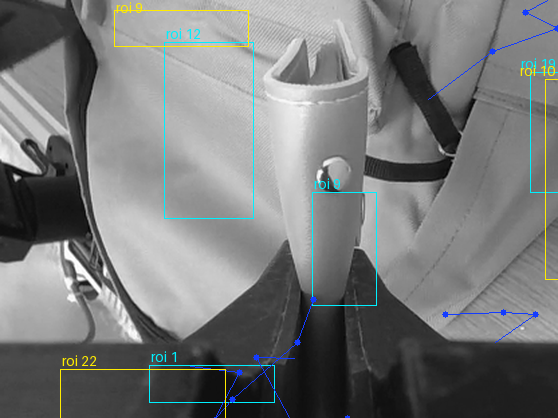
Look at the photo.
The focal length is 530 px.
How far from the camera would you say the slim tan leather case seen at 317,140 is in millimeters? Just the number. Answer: 91
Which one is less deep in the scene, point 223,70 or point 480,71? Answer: point 480,71
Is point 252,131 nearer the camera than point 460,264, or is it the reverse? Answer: point 460,264
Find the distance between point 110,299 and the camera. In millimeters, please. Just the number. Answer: 533
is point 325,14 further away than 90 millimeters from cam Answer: Yep.
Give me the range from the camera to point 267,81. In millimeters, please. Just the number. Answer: 92
